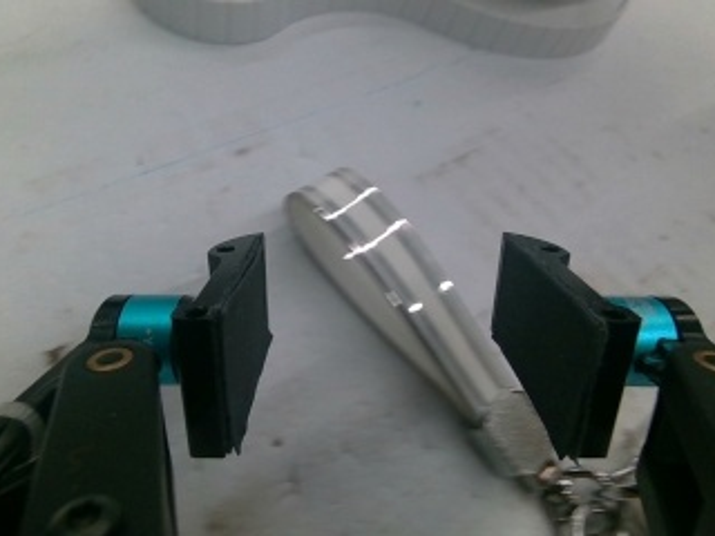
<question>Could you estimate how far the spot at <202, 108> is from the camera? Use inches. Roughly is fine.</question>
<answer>6</answer>
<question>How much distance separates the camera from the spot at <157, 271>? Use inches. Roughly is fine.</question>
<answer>5</answer>
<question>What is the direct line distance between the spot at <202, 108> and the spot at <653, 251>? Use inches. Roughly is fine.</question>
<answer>6</answer>
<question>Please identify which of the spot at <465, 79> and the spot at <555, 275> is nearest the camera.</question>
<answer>spot at <555, 275></answer>
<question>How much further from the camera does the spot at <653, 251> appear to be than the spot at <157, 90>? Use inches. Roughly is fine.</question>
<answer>1</answer>
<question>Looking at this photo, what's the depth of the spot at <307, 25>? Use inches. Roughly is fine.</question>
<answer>7</answer>
